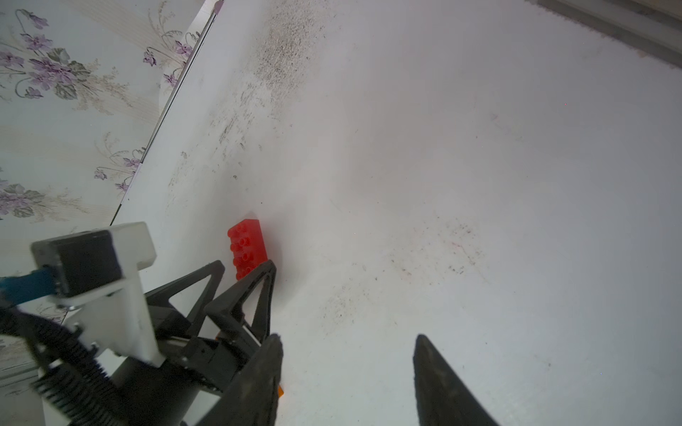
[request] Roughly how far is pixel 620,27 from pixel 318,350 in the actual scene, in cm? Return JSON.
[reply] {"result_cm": 33.1}
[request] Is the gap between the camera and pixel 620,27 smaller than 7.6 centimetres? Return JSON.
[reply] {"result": false}
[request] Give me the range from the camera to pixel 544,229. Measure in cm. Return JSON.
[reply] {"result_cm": 16.6}
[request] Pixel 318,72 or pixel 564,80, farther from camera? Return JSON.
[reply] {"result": "pixel 318,72"}
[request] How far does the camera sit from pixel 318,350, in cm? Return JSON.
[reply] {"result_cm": 24.0}
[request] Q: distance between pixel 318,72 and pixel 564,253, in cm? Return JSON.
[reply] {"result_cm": 26.9}
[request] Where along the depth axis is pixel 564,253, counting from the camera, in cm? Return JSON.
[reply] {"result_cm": 16.0}
